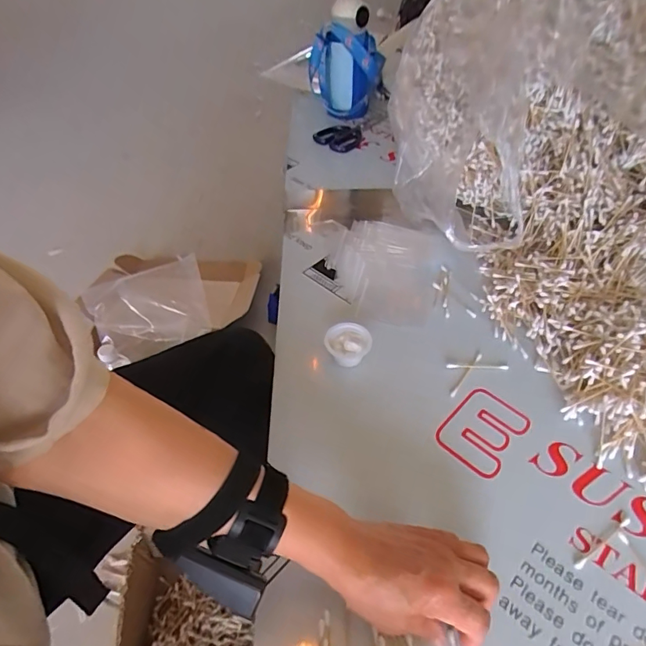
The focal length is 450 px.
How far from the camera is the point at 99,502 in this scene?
306 mm

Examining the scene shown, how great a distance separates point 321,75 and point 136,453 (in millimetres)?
899

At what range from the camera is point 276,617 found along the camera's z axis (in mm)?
372

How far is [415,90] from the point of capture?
2.366 feet

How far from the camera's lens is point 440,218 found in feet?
2.105

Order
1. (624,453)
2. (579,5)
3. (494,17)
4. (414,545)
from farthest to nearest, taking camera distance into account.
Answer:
(494,17), (579,5), (624,453), (414,545)

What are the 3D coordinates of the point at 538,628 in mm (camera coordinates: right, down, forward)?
(172, 245, 363)

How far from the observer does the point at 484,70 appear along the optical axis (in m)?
0.618

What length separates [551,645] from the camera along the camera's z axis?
35.6 centimetres

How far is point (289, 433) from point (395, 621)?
0.680 ft

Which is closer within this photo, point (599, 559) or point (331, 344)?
point (599, 559)

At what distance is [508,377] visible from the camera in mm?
523

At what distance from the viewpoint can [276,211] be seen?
149.6cm

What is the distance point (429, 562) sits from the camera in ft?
1.083

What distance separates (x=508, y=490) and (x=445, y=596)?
0.510 feet

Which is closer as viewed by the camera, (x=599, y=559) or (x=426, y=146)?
(x=599, y=559)

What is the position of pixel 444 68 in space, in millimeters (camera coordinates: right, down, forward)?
(181, -381, 679)

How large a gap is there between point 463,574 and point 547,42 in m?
0.638

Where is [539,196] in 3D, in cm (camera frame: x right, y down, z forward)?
(30.3, -17.7, 63.3)

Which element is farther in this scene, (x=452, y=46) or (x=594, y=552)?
(x=452, y=46)

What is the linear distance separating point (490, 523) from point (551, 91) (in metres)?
0.544

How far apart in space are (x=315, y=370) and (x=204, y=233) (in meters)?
1.179

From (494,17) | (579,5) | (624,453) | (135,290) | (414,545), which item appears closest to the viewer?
(414,545)
